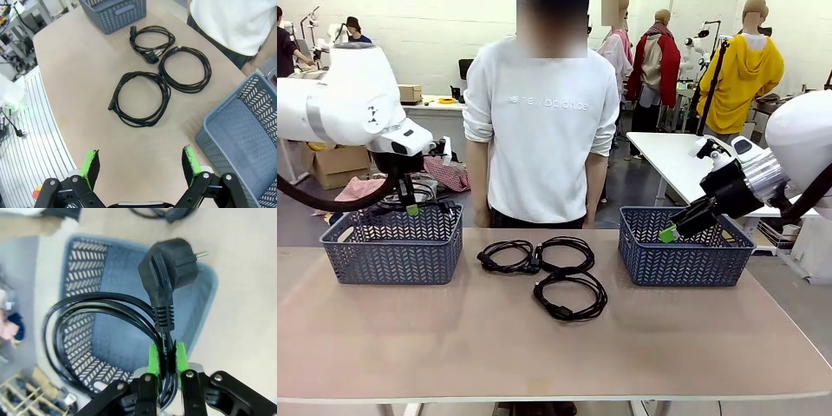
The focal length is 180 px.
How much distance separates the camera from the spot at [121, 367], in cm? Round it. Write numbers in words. Forty-three centimetres
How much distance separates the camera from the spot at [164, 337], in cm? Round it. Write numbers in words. Fourteen centimetres
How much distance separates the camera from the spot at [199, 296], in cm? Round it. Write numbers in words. Thirty-one centimetres
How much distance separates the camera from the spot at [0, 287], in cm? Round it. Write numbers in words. One hundred seventy-four centimetres
